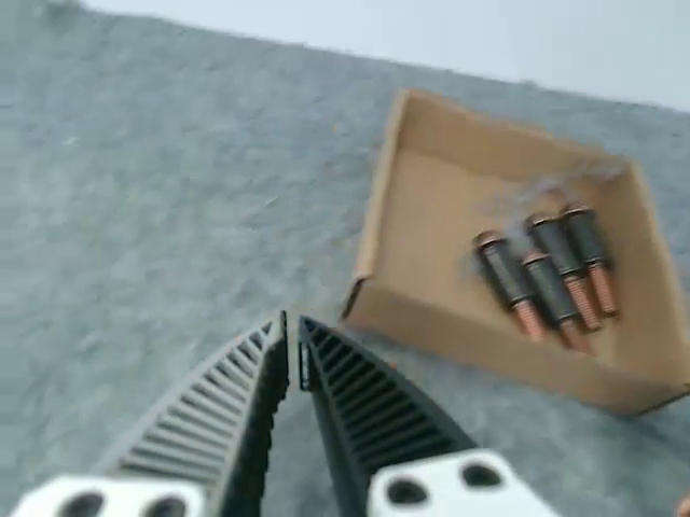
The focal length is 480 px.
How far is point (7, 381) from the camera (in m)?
0.19
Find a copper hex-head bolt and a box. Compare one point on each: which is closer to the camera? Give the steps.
Copper hex-head bolt: pixel (501, 269), depth ≈ 27.5 cm
Box: pixel (449, 156), depth ≈ 33.5 cm
Depths: 27.5 < 33.5
Answer: copper hex-head bolt
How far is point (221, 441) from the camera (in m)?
0.09
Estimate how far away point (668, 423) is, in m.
0.24
